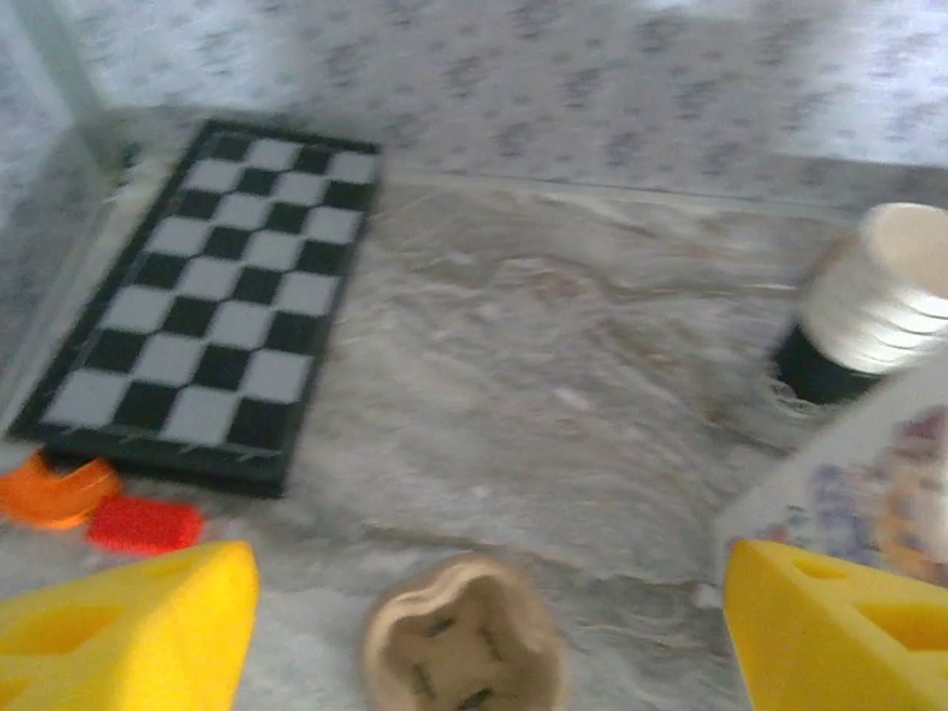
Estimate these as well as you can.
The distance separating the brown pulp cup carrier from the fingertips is 300 millimeters.
